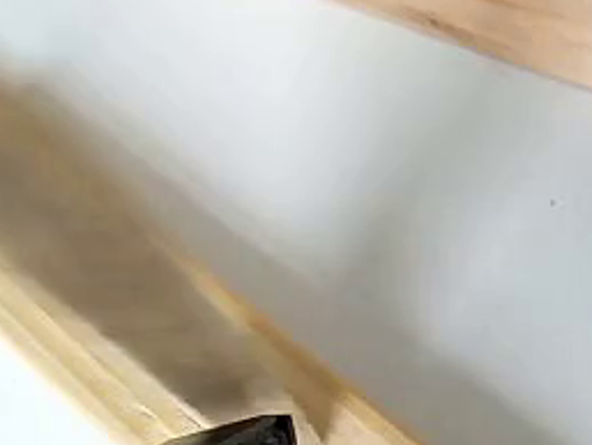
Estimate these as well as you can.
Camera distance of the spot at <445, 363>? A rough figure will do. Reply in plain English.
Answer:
The range from the camera to the spot at <445, 363> is 137 millimeters.
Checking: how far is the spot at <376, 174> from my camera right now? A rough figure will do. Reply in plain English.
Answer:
Along the camera's viewing axis, the spot at <376, 174> is 169 millimeters out.
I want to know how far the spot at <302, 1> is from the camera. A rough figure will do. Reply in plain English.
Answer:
The depth of the spot at <302, 1> is 204 millimeters.
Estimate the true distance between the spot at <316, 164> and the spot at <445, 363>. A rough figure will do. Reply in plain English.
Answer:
As the crow flies, the spot at <316, 164> to the spot at <445, 363> is 60 millimeters.
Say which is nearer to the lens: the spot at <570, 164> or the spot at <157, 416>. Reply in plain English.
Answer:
Checking the spot at <570, 164> against the spot at <157, 416>, the one with less depth is the spot at <157, 416>.
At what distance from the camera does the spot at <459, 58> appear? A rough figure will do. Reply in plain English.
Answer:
Relative to the camera, the spot at <459, 58> sits at a depth of 185 millimeters.
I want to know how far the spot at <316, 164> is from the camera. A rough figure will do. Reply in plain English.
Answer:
The distance from the camera to the spot at <316, 164> is 174 millimeters.
